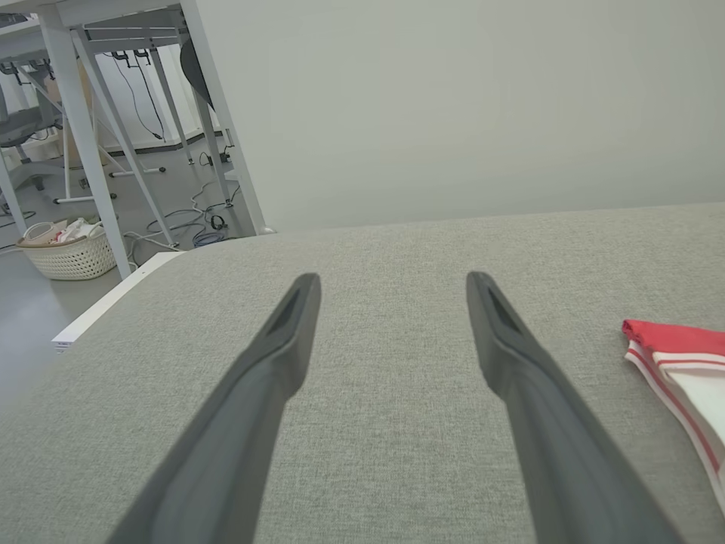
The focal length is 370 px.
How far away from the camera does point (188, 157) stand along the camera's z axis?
261.0 cm

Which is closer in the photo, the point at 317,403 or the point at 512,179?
the point at 317,403

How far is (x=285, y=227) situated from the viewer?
826mm

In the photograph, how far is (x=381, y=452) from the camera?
8.73 inches

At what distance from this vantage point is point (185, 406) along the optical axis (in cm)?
27.7

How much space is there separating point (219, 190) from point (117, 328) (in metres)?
1.790

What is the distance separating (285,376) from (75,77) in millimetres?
1190

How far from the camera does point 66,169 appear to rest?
224.2 centimetres

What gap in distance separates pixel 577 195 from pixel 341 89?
46.0 cm

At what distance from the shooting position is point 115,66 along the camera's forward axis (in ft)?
7.486

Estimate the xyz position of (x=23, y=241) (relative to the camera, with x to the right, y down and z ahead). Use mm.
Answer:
(-1240, -112, 1353)

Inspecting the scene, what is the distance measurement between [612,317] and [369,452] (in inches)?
8.07

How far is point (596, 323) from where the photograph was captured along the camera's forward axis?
10.50 inches

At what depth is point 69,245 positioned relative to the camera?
1265 mm

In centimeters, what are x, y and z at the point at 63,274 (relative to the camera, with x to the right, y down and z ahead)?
(-107.7, 0.9, 134.6)

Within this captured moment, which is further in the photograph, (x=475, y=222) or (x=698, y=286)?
(x=475, y=222)

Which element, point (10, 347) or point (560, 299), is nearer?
point (560, 299)

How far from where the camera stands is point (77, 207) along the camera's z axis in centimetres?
214.8

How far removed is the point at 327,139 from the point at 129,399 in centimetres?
53.4

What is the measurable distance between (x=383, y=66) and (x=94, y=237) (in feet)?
3.957

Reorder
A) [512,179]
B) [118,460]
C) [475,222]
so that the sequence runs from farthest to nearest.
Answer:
1. [512,179]
2. [475,222]
3. [118,460]

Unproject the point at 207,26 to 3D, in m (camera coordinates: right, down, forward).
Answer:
(-0.263, -0.417, 0.612)

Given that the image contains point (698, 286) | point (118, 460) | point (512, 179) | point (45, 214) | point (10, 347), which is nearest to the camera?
point (118, 460)
